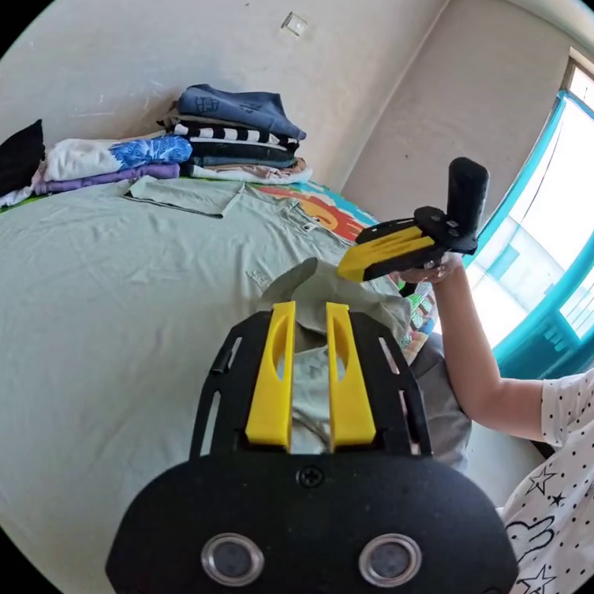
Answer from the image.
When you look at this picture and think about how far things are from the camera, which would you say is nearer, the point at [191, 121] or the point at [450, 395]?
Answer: the point at [450, 395]
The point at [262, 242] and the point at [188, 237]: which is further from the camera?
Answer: the point at [262, 242]
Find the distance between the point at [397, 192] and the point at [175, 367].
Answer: 73.6 in
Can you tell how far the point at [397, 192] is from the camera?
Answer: 61.3 in
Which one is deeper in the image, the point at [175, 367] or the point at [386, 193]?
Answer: the point at [386, 193]
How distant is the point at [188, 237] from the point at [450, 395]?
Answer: 24.6 in
